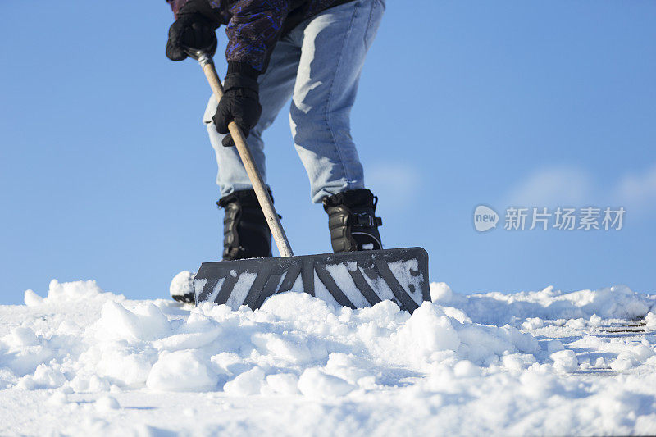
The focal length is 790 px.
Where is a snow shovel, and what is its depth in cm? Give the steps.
Pixel: (308, 269)
Endpoints: (190, 55), (412, 311)
Size in the image = sqrt((412 - 190)^2 + (311 - 55)^2) = 339 px
Real size ≈ 84.3 cm
Depth = focal length * real size / size in the image = 790 * 84.3 / 339 = 196.5 cm
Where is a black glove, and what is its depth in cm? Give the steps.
Pixel: (238, 106)
Endpoints: (228, 146), (245, 75)
Size in the image = sqrt((245 - 228)^2 + (146 - 75)^2) = 73 px
Real size ≈ 20.7 cm
Depth = focal length * real size / size in the image = 790 * 20.7 / 73 = 224.0 cm
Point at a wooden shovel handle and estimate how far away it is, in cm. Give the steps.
Pixel: (248, 163)
Endpoints: (201, 53), (288, 255)
Size in the image = sqrt((288 - 201)^2 + (255 - 53)^2) = 220 px
Real size ≈ 62.9 cm
Depth = focal length * real size / size in the image = 790 * 62.9 / 220 = 225.9 cm
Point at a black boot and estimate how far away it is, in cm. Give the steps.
Pixel: (244, 227)
Endpoints: (237, 191), (250, 257)
Size in the image = sqrt((250 - 237)^2 + (257 - 191)^2) = 67 px
Real size ≈ 21.3 cm
Depth = focal length * real size / size in the image = 790 * 21.3 / 67 = 251.1 cm
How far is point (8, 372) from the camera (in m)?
1.570
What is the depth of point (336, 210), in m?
2.327
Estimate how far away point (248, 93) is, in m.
2.264
